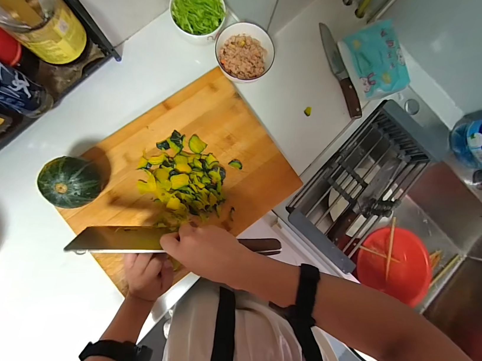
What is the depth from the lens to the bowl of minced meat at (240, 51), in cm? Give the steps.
Edge pixels: (244, 22), (244, 82)
True size across the view ≈ 12.4 cm
Apparent size = 82 − 22 = 60 px
Focal length ≈ 230 px
Distance = focal length × true size / apparent size = 230 × 12.4 / 60 = 47.5 cm
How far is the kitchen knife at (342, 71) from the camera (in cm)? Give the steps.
Edge pixels: (319, 23), (358, 118)
True size across the view ≈ 22.9 cm
Apparent size = √((358 − 319)² + (118 − 23)²) = 103 px
Distance = focal length × true size / apparent size = 230 × 22.9 / 103 = 51.1 cm
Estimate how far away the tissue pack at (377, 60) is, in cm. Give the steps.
Edge pixels: (362, 28), (387, 96)
True size across the view ≈ 15.5 cm
Apparent size = √((387 − 362)² + (96 − 28)²) = 72 px
Distance = focal length × true size / apparent size = 230 × 15.5 / 72 = 49.5 cm
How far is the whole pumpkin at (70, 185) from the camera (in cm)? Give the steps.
Edge pixels: (36, 183), (104, 183)
True size across the view ≈ 11.8 cm
Apparent size = 104 − 36 = 68 px
Distance = focal length × true size / apparent size = 230 × 11.8 / 68 = 39.9 cm
